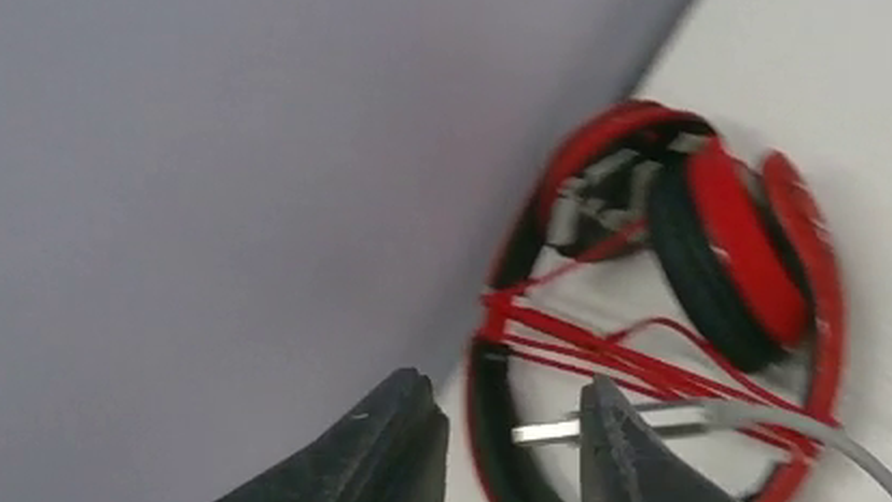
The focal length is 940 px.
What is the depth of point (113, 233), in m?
0.352
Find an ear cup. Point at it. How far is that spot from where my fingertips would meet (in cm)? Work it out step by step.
Where the fingertips would meet: pixel (503, 393), depth ≈ 14.9 cm
Ear cup: pixel (697, 274), depth ≈ 34.3 cm
Forward = object depth − fingertip depth = 34.3 − 14.9 = 19.4 cm
Right of the fingertips ≈ 6.4 cm
Down from the fingertips ≈ -2.2 cm
Distance = √(forward² + right² + down²) = √(19.4² + 6.4² + (-2.2)²) = 20.5 cm
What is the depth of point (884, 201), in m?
0.398
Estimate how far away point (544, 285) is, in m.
0.467
